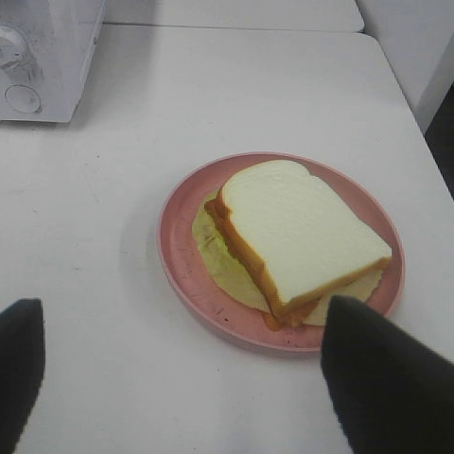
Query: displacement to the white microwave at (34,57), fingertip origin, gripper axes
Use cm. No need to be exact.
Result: 14 cm left, 4 cm up, 38 cm forward
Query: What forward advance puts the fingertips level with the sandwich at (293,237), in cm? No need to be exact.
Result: approximately 24 cm
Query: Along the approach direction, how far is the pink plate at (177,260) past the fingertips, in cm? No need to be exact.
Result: approximately 27 cm
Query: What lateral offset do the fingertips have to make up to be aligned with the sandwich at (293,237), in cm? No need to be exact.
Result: 9 cm right
